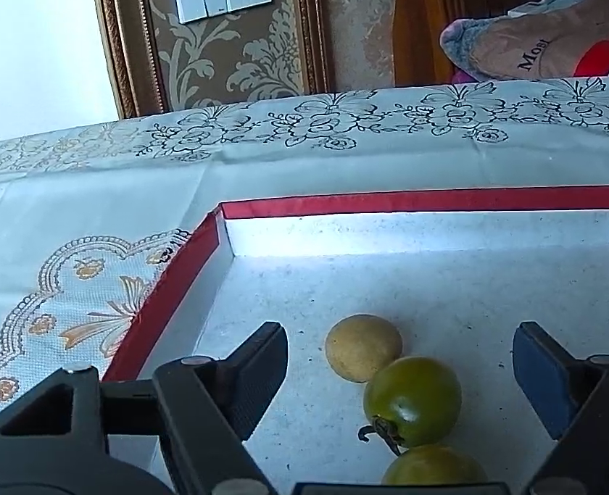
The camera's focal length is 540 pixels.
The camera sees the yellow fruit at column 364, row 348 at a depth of twenty-one centimetres.
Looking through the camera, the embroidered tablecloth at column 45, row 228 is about thirty-eight centimetres away.
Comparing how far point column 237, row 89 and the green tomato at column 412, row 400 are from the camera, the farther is point column 237, row 89.
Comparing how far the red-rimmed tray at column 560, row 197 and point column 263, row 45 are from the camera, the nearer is the red-rimmed tray at column 560, row 197.
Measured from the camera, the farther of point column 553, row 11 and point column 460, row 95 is point column 553, row 11.
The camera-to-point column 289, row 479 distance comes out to nineteen centimetres.
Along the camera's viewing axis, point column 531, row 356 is twelve centimetres out.
